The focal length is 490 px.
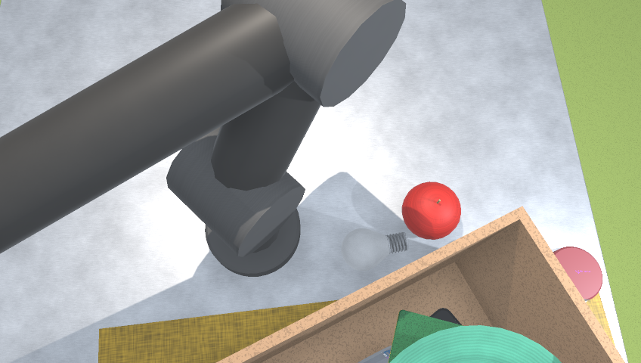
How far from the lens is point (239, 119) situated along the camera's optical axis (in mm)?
413

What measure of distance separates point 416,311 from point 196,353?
286mm

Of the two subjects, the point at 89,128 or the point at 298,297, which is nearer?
the point at 89,128

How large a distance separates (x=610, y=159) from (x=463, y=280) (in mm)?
1100

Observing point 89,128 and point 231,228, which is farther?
point 231,228

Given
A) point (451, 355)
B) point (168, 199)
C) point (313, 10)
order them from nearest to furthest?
1. point (313, 10)
2. point (451, 355)
3. point (168, 199)

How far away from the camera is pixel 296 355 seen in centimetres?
62.0

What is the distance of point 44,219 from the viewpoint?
14.21 inches

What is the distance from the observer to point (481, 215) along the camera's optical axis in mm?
693

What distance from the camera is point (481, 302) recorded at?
636 mm

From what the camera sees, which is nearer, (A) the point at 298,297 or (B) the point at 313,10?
(B) the point at 313,10

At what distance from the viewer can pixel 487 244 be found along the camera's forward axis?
548mm

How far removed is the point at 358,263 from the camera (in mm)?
623

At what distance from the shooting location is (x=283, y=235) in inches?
25.24

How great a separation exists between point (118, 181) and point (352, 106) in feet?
1.450

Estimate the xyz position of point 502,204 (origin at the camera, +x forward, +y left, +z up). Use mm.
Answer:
(699, -257, -33)

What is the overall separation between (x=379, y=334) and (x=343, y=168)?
9.17 inches

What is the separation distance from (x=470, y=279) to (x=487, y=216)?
4.03 inches

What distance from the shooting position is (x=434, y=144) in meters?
0.728

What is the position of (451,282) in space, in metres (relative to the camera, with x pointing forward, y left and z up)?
(0.655, -0.174, -0.134)

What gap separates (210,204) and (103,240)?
0.285 m

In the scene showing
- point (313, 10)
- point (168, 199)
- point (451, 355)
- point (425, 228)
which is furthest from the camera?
point (168, 199)

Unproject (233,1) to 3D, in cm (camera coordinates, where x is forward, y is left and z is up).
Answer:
(35.4, 6.2, 12.9)
